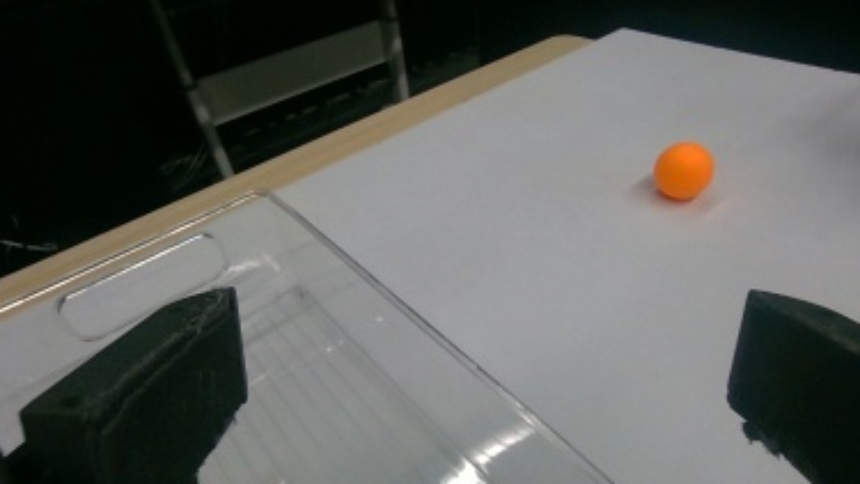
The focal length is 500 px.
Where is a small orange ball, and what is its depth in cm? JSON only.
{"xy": [684, 164], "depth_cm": 35.1}
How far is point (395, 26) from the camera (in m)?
1.940
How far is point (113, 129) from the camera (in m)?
1.208
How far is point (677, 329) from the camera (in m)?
0.289
